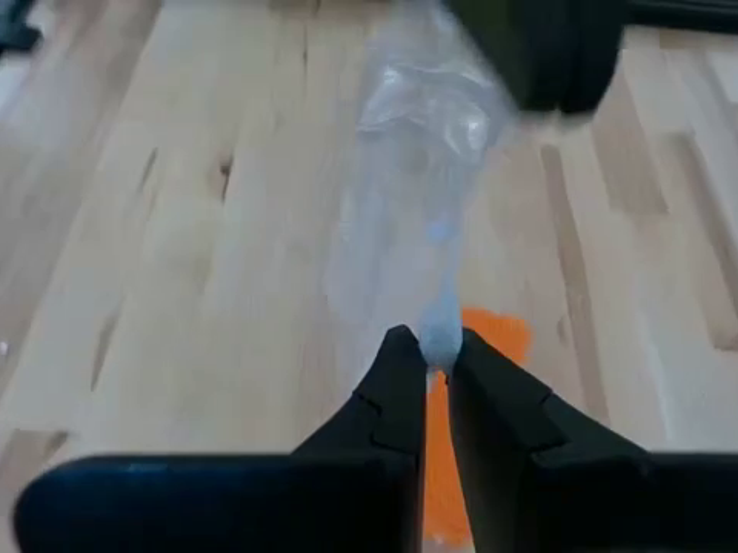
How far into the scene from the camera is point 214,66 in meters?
0.38

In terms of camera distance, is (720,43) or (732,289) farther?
(720,43)

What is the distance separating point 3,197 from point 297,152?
18.5cm

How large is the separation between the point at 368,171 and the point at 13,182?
0.23 metres

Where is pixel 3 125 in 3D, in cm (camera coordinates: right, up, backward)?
(-24.8, 10.3, -34.5)

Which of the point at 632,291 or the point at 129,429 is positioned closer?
the point at 129,429

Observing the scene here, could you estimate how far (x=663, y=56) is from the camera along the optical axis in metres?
0.42

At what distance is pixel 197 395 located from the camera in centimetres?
26.3

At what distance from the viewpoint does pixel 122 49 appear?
1.273 ft

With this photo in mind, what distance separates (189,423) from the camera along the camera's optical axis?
0.838 ft

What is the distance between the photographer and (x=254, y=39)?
40.2 centimetres

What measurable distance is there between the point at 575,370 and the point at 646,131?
0.22 metres

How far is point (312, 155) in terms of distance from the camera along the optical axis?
0.35m

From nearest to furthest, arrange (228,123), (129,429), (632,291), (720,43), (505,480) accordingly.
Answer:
(505,480), (129,429), (632,291), (228,123), (720,43)

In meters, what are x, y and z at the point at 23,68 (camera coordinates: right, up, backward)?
(-0.254, 0.153, -0.372)

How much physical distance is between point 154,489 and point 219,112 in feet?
1.20

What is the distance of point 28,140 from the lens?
0.34 m
